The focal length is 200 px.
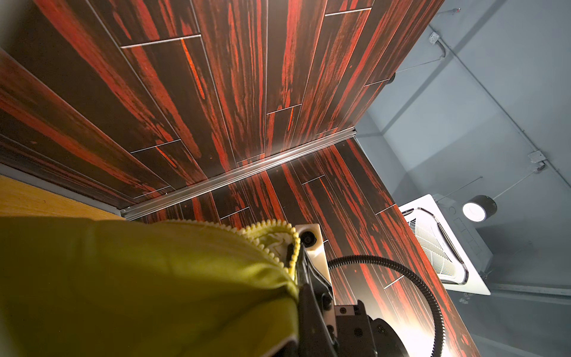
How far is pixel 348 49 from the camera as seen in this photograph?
476 millimetres

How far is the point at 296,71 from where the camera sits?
0.462 meters

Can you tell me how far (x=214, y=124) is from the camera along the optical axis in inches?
19.54

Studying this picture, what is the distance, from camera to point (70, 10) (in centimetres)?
23.1

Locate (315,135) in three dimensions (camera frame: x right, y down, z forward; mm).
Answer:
(89, -178, 818)

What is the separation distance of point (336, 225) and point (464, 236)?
2.033m

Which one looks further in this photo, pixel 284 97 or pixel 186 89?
pixel 284 97

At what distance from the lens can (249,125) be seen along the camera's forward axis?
0.566 metres

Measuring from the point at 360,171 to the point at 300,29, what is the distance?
0.624 m

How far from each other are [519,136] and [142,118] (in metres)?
2.901

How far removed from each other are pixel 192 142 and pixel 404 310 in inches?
34.22

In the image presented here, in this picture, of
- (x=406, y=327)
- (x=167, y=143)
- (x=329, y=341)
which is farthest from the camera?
(x=406, y=327)

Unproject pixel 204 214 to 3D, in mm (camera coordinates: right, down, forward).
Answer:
(-326, 112, 725)

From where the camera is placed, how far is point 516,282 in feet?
6.399

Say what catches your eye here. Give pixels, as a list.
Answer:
- zipper teeth (262, 245)

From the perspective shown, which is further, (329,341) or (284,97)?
(284,97)

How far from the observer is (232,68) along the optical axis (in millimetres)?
384

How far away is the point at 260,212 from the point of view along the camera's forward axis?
0.758 m
